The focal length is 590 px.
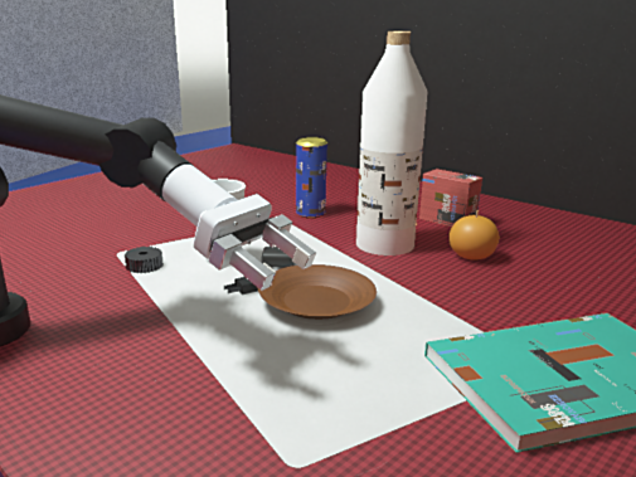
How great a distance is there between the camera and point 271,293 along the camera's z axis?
0.734 metres

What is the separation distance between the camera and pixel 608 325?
0.672 metres

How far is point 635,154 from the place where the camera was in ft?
3.300

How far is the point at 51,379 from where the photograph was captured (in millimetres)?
568

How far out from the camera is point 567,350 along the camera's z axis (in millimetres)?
620

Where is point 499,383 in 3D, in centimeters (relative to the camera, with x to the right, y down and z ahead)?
(16.6, 13.5, 56.2)

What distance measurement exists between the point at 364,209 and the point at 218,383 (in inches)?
15.80

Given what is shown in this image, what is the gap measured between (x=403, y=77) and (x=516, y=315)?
1.125 ft

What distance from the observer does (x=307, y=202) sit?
1.032 m

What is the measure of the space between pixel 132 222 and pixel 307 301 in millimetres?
436

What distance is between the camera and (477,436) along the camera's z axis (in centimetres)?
51.8

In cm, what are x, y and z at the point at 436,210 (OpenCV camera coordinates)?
(19.7, -4.6, 102.3)

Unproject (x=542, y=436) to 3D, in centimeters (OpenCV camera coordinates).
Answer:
(18.4, 16.4, 50.5)

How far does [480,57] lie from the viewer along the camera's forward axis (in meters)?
1.126

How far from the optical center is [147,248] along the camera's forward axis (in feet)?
2.777
